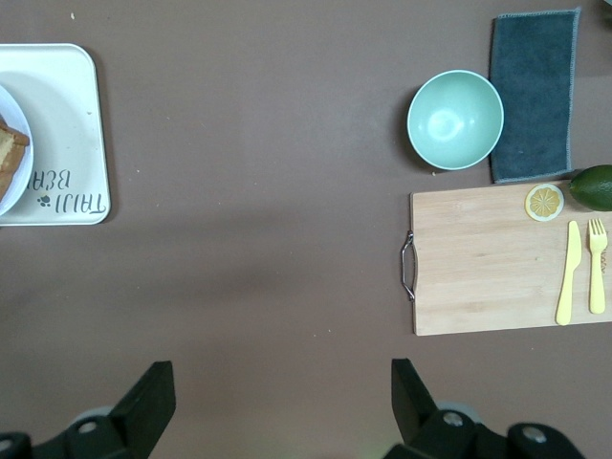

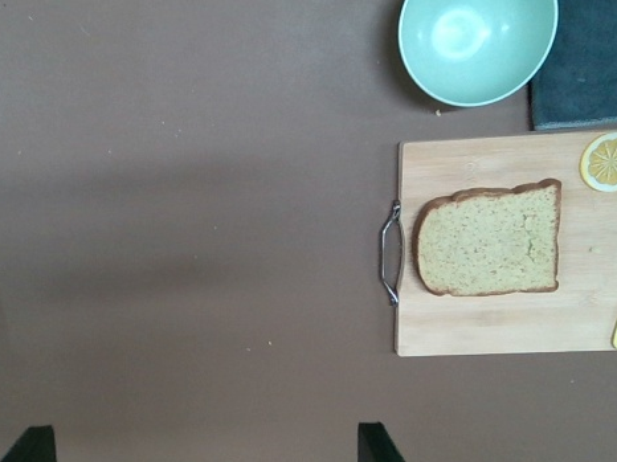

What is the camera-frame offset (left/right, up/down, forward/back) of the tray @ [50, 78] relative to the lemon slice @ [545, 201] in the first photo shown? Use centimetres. 75.1 to the left, then 18.2 up, then 1.5 back
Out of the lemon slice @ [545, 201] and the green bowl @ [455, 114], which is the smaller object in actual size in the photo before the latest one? lemon slice
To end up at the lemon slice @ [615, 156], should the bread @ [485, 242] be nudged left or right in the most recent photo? right
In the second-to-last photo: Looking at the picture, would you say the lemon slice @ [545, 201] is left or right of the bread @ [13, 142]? right
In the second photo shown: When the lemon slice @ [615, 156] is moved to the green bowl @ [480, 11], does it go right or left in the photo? left
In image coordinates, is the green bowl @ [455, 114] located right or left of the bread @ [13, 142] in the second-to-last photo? right
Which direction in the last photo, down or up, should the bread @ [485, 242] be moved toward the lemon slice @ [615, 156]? up
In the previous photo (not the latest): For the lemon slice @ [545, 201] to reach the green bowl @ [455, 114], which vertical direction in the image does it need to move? up
